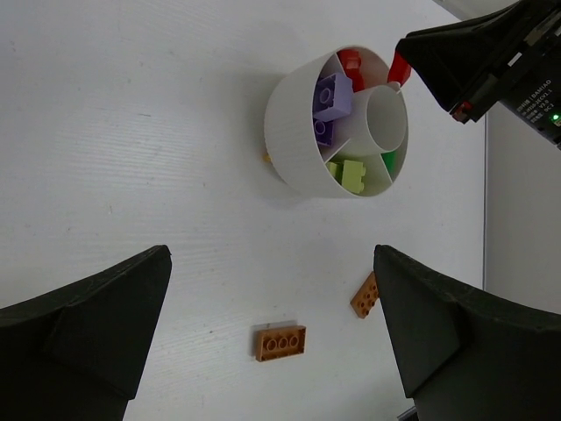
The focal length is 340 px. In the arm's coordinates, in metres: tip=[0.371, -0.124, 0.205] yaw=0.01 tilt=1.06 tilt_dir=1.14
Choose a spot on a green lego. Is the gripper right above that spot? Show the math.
Green lego: at (353, 168)
Spot straight below the gripper: (143, 238)
Gap right in the picture ~ 0.180 m
Gap up in the picture ~ 0.066 m
Picture right, in the arm's axes = (cos(yaw), sin(yaw)) = (cos(0.01), sin(0.01)) = (1.000, 0.010)
Picture up, in the arm's axes = (-sin(yaw), cos(yaw)) = (-0.010, 1.000)
Move = gap right * picture right + gap up * picture up = 0.180 * (1.000, 0.010) + 0.066 * (-0.010, 1.000) = (0.179, 0.068) m
Target = tip + move = (0.371, -0.124) + (0.179, 0.068) = (0.550, -0.056) m
Length of the move = sqrt(0.179**2 + 0.068**2) = 0.191 m
Lined up (within 0.02 m)? 0.191 >= 0.02, so no
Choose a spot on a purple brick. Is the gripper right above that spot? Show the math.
Purple brick: at (334, 89)
Spot straight below the gripper: (143, 238)
Gap right in the picture ~ 0.124 m
Gap up in the picture ~ 0.125 m
Picture right, in the arm's axes = (cos(yaw), sin(yaw)) = (cos(0.01), sin(0.01)) = (1.000, 0.010)
Picture up, in the arm's axes = (-sin(yaw), cos(yaw)) = (-0.010, 1.000)
Move = gap right * picture right + gap up * picture up = 0.124 * (1.000, 0.010) + 0.125 * (-0.010, 1.000) = (0.123, 0.126) m
Target = tip + move = (0.371, -0.124) + (0.123, 0.126) = (0.494, 0.002) m
Length of the move = sqrt(0.123**2 + 0.126**2) = 0.176 m
Lined up (within 0.02 m)? 0.176 >= 0.02, so no
